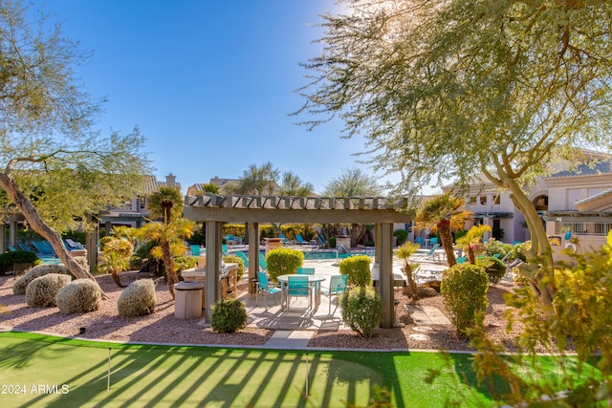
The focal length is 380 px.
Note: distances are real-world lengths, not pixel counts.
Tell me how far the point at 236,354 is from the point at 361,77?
5774 mm

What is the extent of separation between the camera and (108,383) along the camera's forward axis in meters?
5.52

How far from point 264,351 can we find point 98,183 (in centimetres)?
962

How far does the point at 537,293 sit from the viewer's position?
8.34m

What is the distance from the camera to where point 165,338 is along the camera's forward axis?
8078 mm

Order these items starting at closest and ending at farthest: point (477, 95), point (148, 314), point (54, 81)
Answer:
1. point (477, 95)
2. point (148, 314)
3. point (54, 81)

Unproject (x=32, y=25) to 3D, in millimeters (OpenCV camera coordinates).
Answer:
(-8454, -5518, 11820)

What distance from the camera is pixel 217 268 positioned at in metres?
9.30

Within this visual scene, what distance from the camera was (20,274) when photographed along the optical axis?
16.6 metres

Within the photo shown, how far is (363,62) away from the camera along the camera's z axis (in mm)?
7523

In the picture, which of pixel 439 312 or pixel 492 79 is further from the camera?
pixel 439 312

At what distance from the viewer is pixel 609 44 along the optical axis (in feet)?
21.7

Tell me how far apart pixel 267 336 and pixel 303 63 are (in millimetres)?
5688

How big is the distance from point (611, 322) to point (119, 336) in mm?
8722

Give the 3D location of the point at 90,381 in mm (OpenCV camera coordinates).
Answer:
(-3279, 2704, 5824)

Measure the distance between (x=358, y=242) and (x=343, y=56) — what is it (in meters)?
26.3

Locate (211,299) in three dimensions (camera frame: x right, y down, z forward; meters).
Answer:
(-2.26, 2.30, 9.20)

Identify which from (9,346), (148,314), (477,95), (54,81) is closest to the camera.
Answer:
(477,95)

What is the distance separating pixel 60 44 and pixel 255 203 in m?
9.14

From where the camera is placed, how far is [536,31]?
20.9 feet

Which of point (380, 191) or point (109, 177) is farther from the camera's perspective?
point (109, 177)

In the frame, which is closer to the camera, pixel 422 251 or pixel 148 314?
pixel 148 314

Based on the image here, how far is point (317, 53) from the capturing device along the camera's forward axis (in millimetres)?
7770
